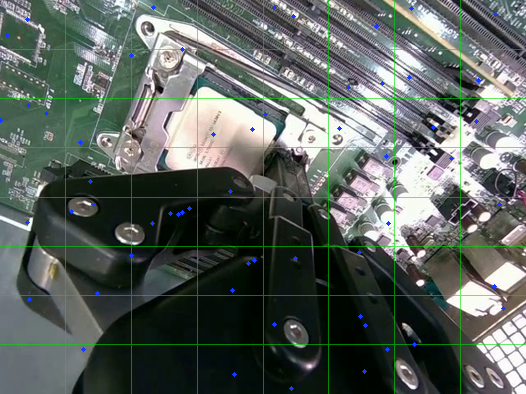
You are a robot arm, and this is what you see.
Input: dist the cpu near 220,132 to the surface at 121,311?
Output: approx 3.7 inches
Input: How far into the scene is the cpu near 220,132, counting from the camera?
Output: Somewhere near 5.7 inches.
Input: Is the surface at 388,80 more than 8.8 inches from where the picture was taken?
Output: no
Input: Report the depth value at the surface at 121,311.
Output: The depth is 2.7 inches.
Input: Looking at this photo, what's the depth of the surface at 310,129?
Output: It's 5.8 inches away.
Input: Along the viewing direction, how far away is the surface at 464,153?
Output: Looks like 6.2 inches.
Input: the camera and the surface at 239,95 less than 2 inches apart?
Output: no
